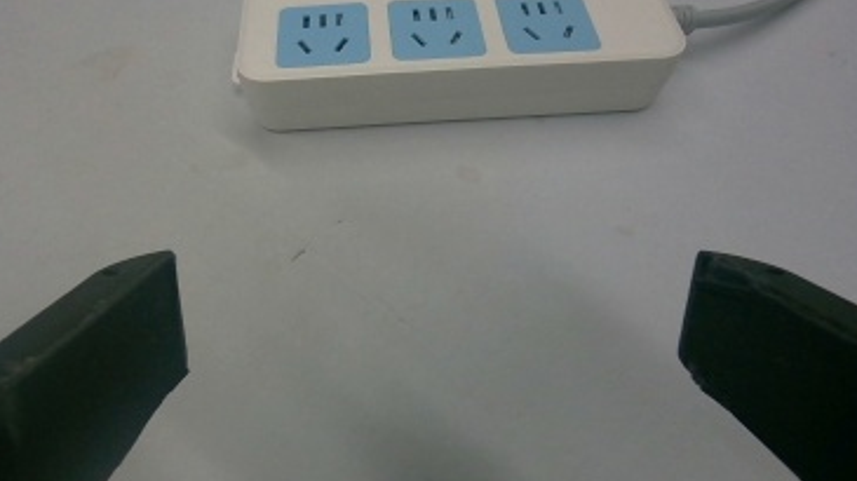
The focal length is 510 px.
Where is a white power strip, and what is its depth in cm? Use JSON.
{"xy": [459, 38], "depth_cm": 18.6}
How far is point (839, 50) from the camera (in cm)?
22.1
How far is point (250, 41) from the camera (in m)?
0.19
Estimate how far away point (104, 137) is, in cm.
20.4
